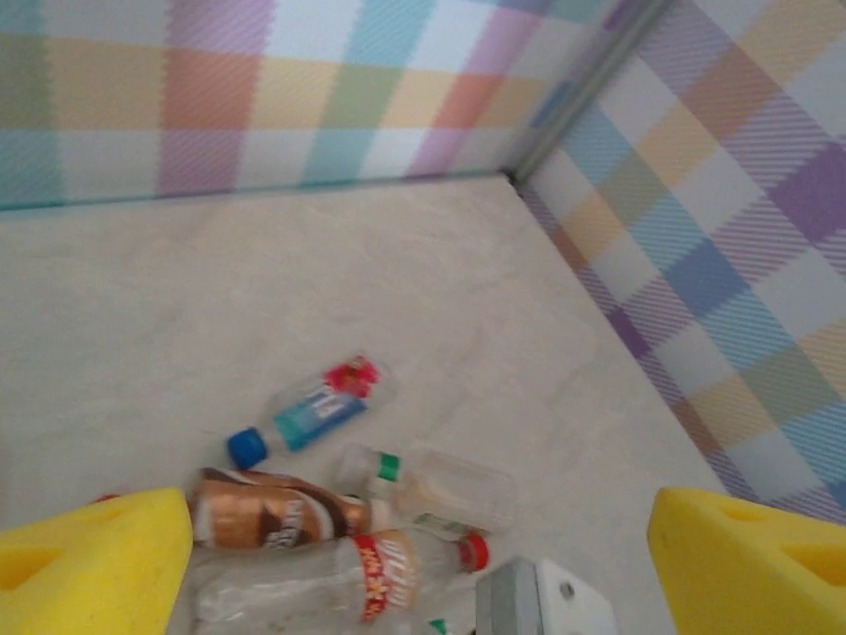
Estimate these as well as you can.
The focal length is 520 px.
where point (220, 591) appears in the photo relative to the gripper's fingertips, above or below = below
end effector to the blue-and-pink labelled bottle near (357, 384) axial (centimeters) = 33.1
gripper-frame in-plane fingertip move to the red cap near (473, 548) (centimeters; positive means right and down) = (5.1, 30.7)
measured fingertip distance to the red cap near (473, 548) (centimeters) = 40.0
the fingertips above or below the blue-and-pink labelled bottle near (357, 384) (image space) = below
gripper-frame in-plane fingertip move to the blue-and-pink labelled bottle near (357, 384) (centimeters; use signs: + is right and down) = (-5.3, 18.8)
